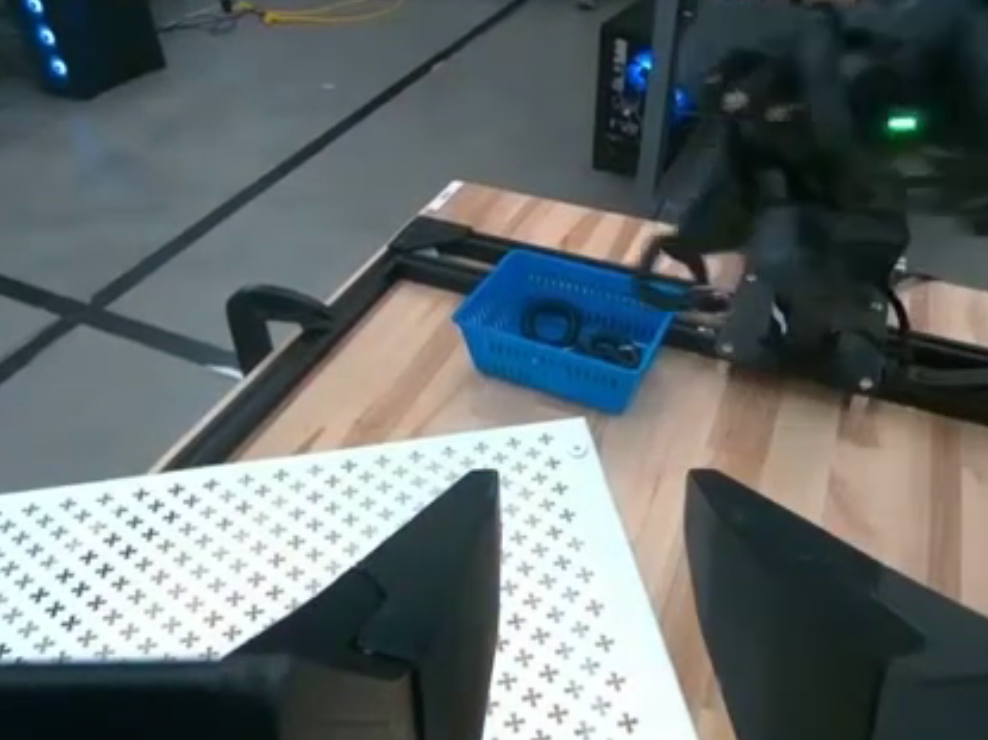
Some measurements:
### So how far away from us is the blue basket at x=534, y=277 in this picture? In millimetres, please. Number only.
671

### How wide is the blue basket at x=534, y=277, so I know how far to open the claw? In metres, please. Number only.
0.158

